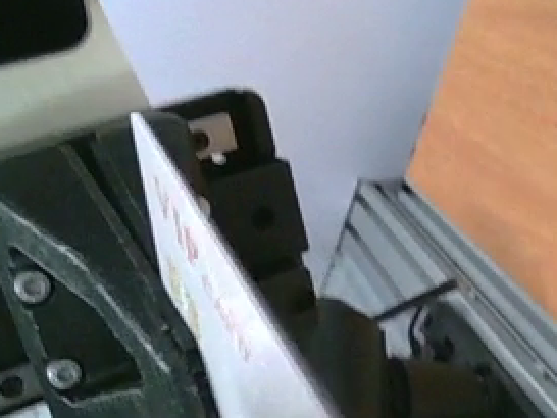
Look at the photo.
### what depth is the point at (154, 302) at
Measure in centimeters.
About 13.2 cm

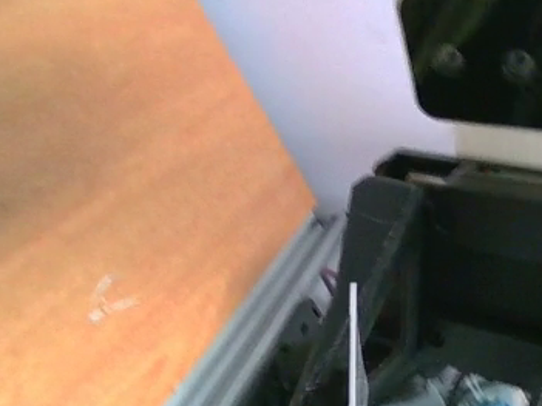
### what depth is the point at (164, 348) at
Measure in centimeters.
About 42.2 cm

